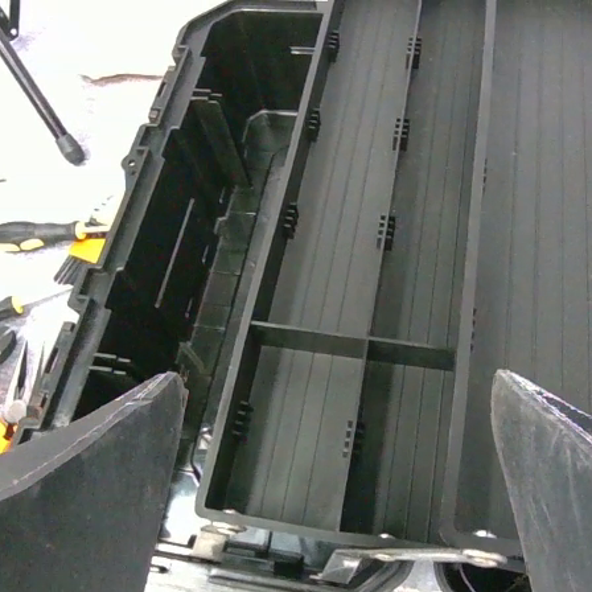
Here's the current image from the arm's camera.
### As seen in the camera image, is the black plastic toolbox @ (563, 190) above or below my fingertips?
Above.

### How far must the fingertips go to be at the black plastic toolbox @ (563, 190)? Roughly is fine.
147 mm.

